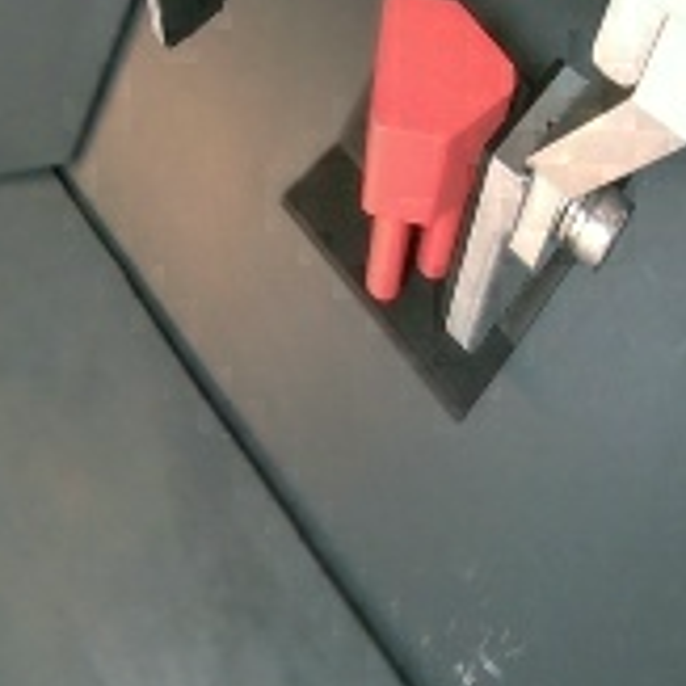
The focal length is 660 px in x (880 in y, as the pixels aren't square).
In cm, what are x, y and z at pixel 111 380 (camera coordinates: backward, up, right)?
(-40.4, -1.8, -14.5)

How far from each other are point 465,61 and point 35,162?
32.3 cm

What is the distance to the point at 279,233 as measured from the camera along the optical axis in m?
0.375

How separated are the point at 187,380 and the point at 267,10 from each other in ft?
0.575

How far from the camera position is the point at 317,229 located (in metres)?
0.323

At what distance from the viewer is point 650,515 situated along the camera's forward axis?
313mm

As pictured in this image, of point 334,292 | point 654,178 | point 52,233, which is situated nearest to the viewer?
point 654,178

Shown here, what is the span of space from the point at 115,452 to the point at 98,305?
7.6 cm

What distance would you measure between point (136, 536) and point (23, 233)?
0.177m

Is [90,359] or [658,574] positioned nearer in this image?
[658,574]

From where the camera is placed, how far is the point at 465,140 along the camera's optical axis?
0.231 metres

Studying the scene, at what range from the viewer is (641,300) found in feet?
0.982

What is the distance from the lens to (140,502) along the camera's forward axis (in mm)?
385

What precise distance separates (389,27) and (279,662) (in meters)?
0.260

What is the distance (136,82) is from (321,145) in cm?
13.8

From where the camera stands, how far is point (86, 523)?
379 mm

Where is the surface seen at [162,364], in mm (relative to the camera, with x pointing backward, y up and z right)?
(-410, -10, -115)

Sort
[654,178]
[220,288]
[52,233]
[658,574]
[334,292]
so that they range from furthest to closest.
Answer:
[52,233] → [220,288] → [334,292] → [658,574] → [654,178]

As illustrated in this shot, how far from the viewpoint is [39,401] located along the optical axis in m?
0.395

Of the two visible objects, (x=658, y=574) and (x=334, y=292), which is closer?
(x=658, y=574)

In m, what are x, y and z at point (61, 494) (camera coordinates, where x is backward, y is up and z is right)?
(-0.382, -0.067, -0.167)

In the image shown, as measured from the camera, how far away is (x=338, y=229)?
32.5 centimetres

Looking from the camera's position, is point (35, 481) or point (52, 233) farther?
point (52, 233)
